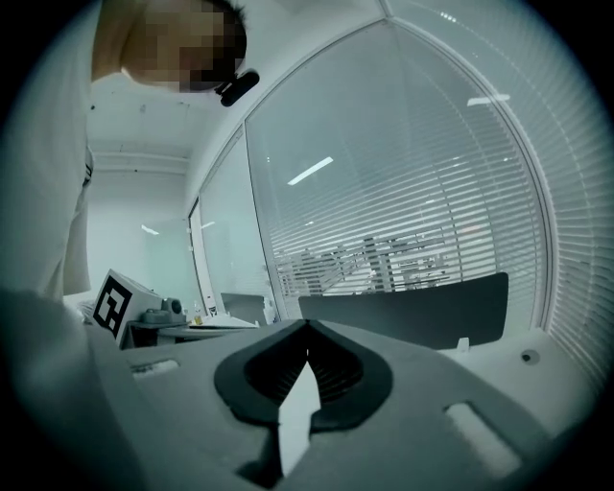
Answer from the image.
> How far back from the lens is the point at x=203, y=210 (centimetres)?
148.9 cm.
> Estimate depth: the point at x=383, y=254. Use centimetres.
47.2 cm.
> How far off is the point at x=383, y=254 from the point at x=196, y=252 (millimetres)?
2523 mm.
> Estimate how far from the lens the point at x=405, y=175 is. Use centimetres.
40.4 cm.
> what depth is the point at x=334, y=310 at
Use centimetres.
56.7 cm.
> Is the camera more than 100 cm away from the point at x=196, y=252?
Yep.
